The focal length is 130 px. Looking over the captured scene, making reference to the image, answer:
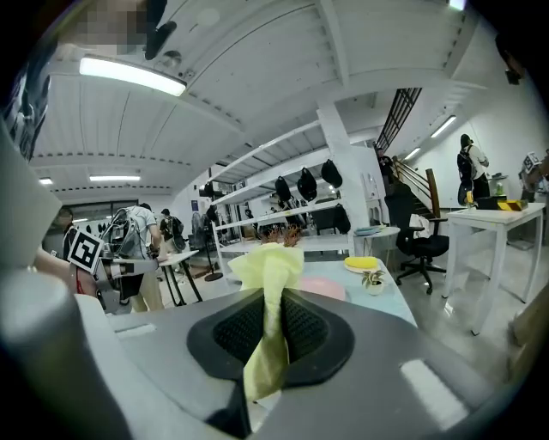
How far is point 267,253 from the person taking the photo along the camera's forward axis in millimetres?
110

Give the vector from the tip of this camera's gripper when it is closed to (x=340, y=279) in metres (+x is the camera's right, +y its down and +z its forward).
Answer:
(0.292, 0.193, 0.388)

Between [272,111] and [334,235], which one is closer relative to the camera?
[334,235]

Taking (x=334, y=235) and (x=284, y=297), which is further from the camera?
(x=334, y=235)

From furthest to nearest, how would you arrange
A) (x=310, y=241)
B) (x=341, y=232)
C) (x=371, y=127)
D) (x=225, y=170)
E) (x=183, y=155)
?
(x=371, y=127) → (x=183, y=155) → (x=225, y=170) → (x=310, y=241) → (x=341, y=232)

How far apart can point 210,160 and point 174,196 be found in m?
2.61

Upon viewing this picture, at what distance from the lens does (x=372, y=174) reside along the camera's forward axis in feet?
9.51

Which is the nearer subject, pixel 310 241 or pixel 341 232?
pixel 341 232

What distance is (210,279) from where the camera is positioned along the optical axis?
93.65 inches

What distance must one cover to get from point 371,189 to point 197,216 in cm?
455.5

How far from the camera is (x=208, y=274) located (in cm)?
271.7

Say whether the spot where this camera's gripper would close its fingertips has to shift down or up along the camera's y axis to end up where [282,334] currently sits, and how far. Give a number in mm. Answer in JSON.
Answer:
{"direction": "down", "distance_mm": 40}

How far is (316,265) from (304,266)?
65mm

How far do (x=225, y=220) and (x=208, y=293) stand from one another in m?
4.20

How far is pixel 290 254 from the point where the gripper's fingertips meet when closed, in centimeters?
3.3

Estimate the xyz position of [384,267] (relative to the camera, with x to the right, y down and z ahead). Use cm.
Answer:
(49.5, 20.2, 45.5)

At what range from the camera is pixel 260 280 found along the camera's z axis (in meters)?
0.11

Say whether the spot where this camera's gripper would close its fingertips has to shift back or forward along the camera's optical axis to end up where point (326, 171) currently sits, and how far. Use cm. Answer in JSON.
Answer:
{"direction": "forward", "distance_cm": 95.5}

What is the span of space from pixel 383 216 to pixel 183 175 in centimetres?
586.4

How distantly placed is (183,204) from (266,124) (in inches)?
170.30

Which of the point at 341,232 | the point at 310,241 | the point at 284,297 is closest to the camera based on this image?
the point at 284,297

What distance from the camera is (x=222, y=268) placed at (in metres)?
2.10

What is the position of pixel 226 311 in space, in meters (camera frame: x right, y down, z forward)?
(-0.026, 0.049, 0.061)

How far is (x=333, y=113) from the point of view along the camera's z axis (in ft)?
4.46

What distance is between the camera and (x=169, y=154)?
2.27m

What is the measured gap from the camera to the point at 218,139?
2387 millimetres

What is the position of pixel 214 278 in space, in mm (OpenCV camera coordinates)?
(-1236, 1150, 2425)
